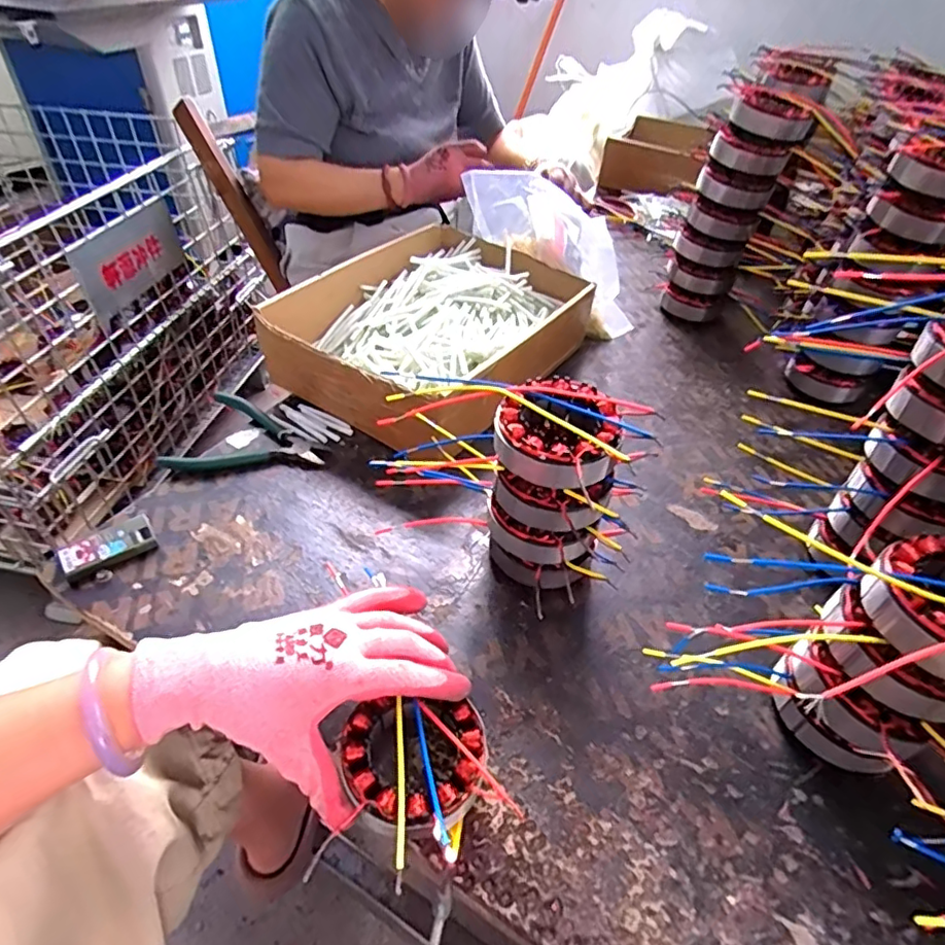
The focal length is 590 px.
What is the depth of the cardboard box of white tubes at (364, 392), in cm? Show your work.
Opposite edges: (299, 397), (572, 277)
Physical span across the line of sight ≈ 34.5 cm
Apparent span = sqrt((572 - 299)^2 + (397 - 277)^2) = 298 px
Distance = focal length * physical span / apparent span = 590 * 34.5 / 298 = 68.3 cm
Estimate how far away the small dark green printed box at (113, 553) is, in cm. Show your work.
Opposite edges: (61, 569), (153, 529)
Physical span across the line of sight ≈ 8.1 cm
Apparent span = sqrt((153 - 61)^2 + (569 - 529)^2) = 100 px
Distance = focal length * physical span / apparent span = 590 * 8.1 / 100 = 47.8 cm
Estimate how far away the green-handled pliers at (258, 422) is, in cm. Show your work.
Opposite edges: (158, 463), (319, 456)
Physical span across the line of sight ≈ 15.7 cm
Apparent span = sqrt((319 - 158)^2 + (463 - 456)^2) = 161 px
Distance = focal length * physical span / apparent span = 590 * 15.7 / 161 = 57.5 cm
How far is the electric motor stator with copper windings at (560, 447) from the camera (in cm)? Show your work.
Opposite edges: (494, 433), (621, 433)
Physical span across the line of sight ≈ 8.9 cm
Apparent span = 621 - 494 = 127 px
Distance = focal length * physical span / apparent span = 590 * 8.9 / 127 = 41.3 cm
